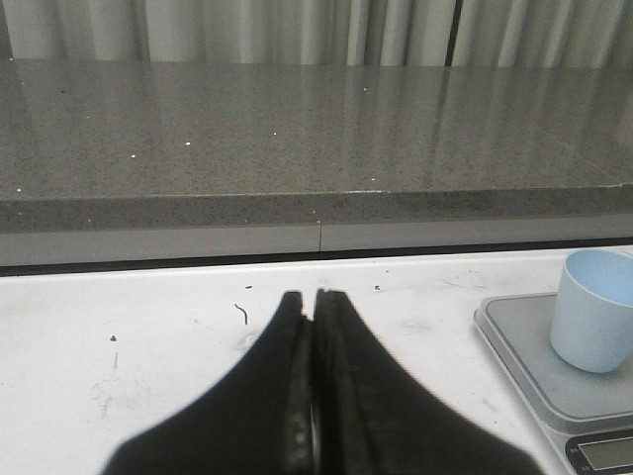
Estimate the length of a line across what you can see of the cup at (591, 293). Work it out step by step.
Real span ≈ 10.0 cm
Edge pixels: (591, 249), (591, 371)
Span in pixels = 371 − 249 = 122 px
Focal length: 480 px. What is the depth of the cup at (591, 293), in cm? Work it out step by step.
Distance = focal length × real span ÷ span in pixels = 480 × 10.0 ÷ 122 = 39.3 cm
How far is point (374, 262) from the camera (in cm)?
60.0
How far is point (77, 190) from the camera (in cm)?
53.2
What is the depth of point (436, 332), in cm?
49.5
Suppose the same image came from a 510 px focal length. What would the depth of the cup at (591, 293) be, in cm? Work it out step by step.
Distance = focal length × real span ÷ span in pixels = 510 × 10.0 ÷ 122 = 41.8 cm
